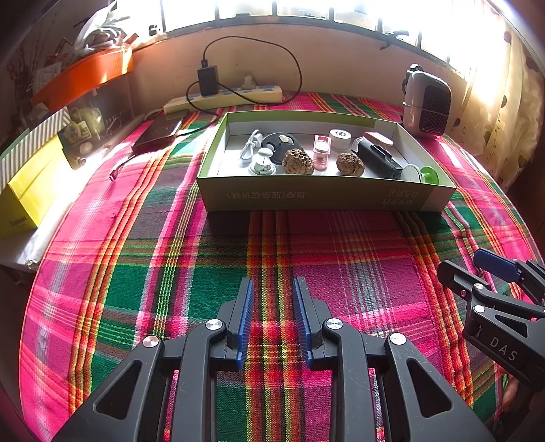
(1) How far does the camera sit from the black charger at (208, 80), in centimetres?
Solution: 33.9
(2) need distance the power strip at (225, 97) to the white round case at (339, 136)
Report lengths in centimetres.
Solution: 27.2
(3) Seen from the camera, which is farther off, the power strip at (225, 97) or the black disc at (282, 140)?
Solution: power strip
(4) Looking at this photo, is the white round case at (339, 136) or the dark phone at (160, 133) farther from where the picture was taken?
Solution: dark phone
